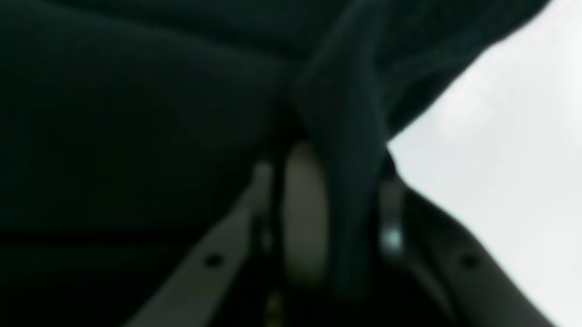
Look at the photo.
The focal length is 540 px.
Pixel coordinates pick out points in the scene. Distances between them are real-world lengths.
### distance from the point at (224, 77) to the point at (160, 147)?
2.5 centimetres

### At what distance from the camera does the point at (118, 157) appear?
14.6 centimetres

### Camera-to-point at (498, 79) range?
14.1 centimetres

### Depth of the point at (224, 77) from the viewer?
14.4 centimetres

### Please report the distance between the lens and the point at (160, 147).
14.4 centimetres

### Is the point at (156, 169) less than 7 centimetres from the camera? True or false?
false

